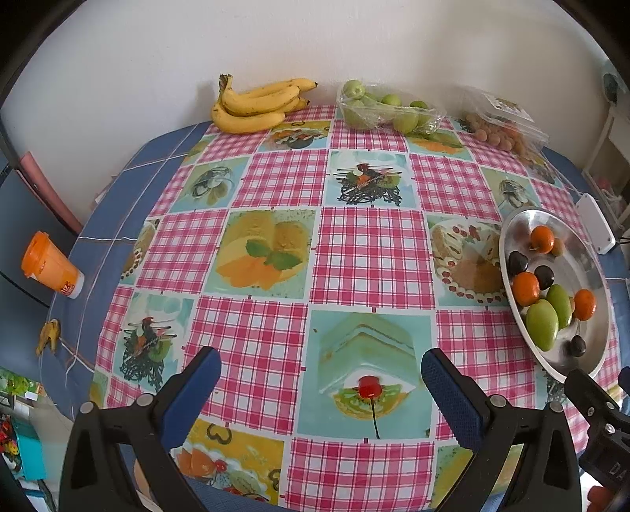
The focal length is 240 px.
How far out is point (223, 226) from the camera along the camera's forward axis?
0.289m

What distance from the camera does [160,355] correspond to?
21.6cm

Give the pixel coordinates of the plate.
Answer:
(591,355)

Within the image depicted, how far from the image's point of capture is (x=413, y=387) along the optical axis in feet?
0.598

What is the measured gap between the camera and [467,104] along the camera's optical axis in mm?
355

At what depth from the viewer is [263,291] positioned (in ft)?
0.790

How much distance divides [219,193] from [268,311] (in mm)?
207

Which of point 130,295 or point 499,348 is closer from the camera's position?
point 499,348

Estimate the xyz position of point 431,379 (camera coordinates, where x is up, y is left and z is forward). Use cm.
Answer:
(-4.6, -5.0, 9.3)

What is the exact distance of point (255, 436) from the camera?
17.3cm

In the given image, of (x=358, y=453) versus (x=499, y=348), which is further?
(x=499, y=348)

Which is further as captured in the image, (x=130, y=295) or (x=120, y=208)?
(x=120, y=208)

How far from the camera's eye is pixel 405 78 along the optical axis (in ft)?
1.150

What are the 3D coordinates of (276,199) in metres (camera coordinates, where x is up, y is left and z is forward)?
(0.100, 0.055, 0.300)

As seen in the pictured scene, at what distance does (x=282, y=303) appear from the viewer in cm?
23.3

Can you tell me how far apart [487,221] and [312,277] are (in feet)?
0.778

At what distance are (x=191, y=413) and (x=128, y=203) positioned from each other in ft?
1.602

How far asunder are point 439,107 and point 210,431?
556mm
